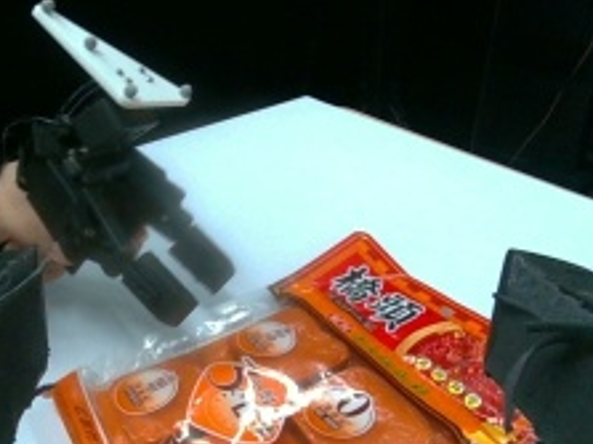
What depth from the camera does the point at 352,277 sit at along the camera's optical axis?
0.416 metres

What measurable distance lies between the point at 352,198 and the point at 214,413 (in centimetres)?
29.2

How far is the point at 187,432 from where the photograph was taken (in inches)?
11.41

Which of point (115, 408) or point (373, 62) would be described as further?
point (373, 62)

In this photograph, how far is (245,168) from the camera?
607 mm

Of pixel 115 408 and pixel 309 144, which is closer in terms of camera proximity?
pixel 115 408

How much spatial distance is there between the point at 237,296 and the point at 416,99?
1.487 metres

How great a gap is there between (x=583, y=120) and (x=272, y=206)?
1342 millimetres

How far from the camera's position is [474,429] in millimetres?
303

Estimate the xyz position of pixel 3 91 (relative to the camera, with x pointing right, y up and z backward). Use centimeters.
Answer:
(-58.1, 26.1, -109.1)

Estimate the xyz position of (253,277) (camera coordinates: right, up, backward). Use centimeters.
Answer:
(-3.4, -4.3, -44.0)

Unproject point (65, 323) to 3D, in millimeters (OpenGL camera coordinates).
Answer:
(-165, -72, -392)

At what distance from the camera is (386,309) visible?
1.274 ft

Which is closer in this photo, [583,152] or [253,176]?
[253,176]

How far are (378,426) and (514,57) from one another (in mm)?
1507

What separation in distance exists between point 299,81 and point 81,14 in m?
0.661

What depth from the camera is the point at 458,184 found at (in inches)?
22.41

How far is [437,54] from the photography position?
1.691 metres

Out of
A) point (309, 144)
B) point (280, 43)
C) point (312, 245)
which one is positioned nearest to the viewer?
point (312, 245)

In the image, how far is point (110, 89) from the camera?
30.4cm

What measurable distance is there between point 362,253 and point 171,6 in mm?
1031

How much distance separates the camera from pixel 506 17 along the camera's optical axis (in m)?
1.573

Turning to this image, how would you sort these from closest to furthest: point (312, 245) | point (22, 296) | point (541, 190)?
1. point (22, 296)
2. point (312, 245)
3. point (541, 190)
